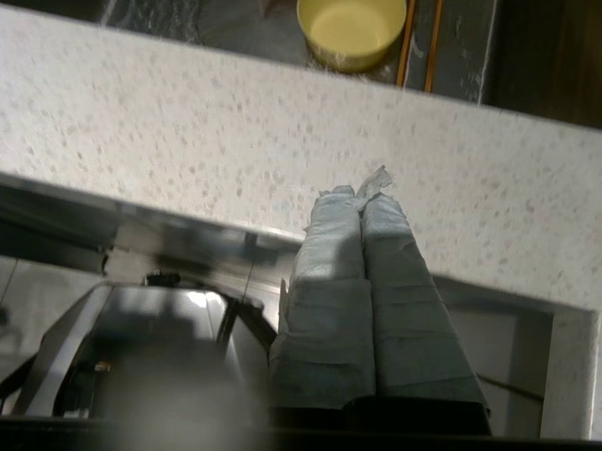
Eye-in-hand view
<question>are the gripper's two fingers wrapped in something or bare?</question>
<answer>wrapped in pale tape-like material</answer>
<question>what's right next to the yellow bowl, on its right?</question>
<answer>a pair of thin brown sticks that look like chopsticks is just to the right of the bowl.</answer>
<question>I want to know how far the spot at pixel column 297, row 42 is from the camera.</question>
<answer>50.6 cm.</answer>
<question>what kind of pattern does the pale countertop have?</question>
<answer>small grey-brown speckles</answer>
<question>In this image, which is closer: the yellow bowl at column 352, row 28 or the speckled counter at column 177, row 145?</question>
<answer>The speckled counter.</answer>
